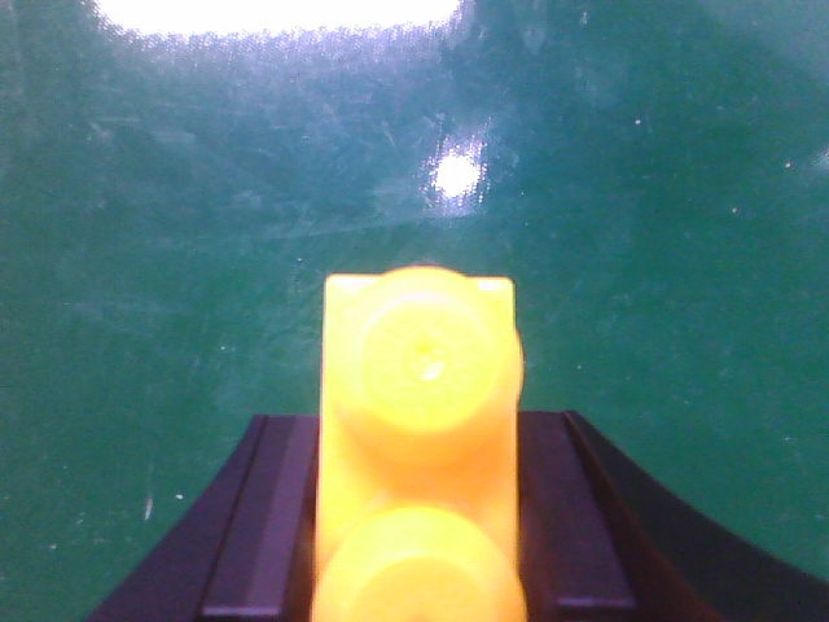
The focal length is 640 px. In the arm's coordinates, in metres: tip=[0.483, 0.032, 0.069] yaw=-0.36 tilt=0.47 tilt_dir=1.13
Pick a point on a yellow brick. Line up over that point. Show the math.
Yellow brick: pixel (420, 428)
Where the gripper would land: (414, 451)
Offset right in the picture ≈ -0.002 m
Offset up in the picture ≈ 0.008 m
Picture right, in the arm's axes = (cos(yaw), sin(yaw)) = (cos(-0.36), sin(-0.36)) = (0.936, -0.352)
Picture up, in the arm's axes = (-sin(yaw), cos(yaw)) = (0.352, 0.936)
Move = offset right · picture right + offset up · picture up = -0.002 · (0.936, -0.352) + 0.008 · (0.352, 0.936) = (0.001, 0.008) m
Goal = tip + move = (0.483, 0.032) + (0.001, 0.008) = (0.484, 0.040) m
Distance to move = √(0.001² + 0.008²) = 0.008 m
Already lined up (within 0.02 m)? 0.008 < 0.02, so yes
